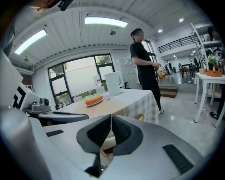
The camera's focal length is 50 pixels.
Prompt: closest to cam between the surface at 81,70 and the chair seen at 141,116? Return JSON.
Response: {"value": "chair seen at 141,116"}

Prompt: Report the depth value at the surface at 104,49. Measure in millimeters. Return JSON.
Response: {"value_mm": 2344}

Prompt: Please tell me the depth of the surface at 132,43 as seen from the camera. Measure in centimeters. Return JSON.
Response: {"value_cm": 247.1}

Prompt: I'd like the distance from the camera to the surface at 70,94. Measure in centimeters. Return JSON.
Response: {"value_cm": 223.7}

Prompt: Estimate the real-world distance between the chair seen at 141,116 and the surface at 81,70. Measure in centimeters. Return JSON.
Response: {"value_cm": 291.7}

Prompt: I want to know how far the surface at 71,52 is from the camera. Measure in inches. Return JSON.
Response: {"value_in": 69.3}

